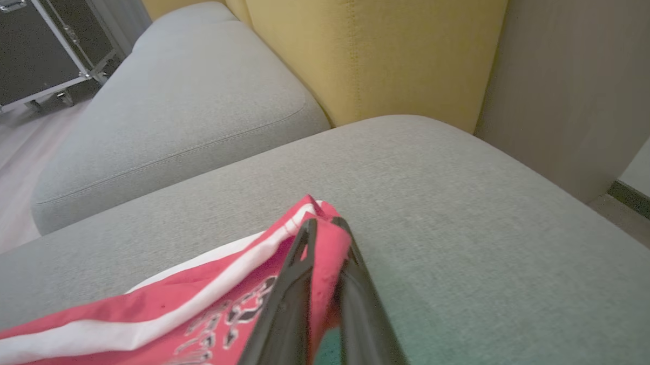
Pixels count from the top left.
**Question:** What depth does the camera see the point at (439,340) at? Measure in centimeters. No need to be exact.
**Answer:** 14cm

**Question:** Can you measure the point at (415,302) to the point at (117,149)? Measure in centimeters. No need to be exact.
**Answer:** 52cm

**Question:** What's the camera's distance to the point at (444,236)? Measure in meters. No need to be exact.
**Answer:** 0.19m

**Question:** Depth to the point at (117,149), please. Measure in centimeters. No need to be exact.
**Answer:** 45cm

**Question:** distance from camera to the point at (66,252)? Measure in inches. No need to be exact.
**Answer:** 9in

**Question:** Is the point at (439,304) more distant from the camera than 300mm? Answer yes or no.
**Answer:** no

